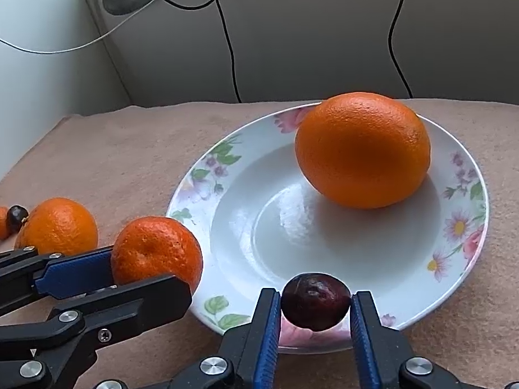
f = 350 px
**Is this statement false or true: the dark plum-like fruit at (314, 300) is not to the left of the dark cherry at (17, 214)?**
true

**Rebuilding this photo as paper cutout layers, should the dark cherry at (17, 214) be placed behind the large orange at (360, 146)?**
yes

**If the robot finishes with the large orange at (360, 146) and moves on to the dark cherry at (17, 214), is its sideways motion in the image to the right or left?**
left

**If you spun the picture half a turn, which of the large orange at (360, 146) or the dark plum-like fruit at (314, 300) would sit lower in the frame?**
the large orange

